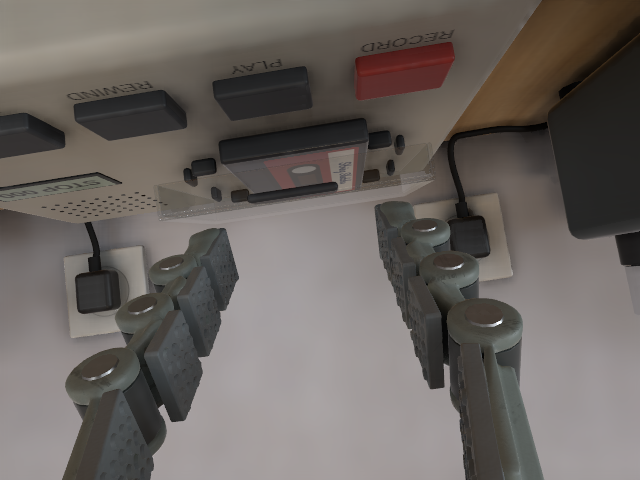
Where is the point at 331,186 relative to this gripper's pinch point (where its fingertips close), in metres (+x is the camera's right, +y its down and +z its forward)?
(0.011, -0.031, 0.034)

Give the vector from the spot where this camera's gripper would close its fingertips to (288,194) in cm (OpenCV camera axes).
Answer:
(-0.8, -2.8, 3.5)

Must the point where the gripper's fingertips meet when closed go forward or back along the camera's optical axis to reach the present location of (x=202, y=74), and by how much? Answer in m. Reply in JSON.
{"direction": "back", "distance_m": 0.020}

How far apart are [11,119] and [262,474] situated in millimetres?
391

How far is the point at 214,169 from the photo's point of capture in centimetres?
20.5

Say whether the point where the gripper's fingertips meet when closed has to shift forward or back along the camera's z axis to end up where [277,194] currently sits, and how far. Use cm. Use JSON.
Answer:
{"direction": "forward", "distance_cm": 3.5}

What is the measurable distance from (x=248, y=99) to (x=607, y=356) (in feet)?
1.417

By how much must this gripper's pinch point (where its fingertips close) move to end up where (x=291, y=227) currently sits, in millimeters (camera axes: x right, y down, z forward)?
(-23, -21, 291)

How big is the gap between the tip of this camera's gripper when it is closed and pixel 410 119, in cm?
8.9

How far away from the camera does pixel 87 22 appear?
11.4cm

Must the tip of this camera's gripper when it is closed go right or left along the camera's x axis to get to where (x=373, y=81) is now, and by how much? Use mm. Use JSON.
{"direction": "right", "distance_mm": 23}

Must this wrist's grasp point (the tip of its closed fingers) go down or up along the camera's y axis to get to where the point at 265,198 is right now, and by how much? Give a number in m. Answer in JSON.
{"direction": "up", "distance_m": 0.026}

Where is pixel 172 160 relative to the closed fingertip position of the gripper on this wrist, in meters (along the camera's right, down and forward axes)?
(-0.063, -0.046, 0.053)

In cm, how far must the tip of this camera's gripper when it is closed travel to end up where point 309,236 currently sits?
28.9

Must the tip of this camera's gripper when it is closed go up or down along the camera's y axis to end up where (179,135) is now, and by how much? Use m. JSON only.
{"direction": "up", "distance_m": 0.051}

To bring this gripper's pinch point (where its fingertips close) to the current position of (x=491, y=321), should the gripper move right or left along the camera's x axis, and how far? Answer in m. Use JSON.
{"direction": "right", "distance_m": 0.040}

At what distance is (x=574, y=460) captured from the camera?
0.404 meters

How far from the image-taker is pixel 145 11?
0.372ft

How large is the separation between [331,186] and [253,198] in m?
0.034

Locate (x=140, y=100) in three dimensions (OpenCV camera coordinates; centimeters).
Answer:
(-5.6, -4.3, 13.5)
